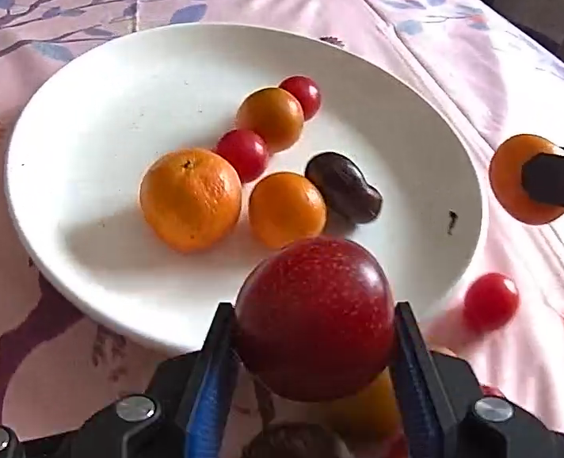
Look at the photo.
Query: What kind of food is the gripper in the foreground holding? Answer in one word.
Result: Fruit
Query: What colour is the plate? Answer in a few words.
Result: It is white.
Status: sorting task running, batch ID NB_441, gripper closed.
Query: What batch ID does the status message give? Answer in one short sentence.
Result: The batch ID is NB_441.
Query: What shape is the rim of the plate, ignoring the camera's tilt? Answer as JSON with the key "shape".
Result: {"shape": "round"}
Query: What depth would a depth sensor at the camera report for the point at [394, 243], in mm? Leave out the unit.
Result: 256
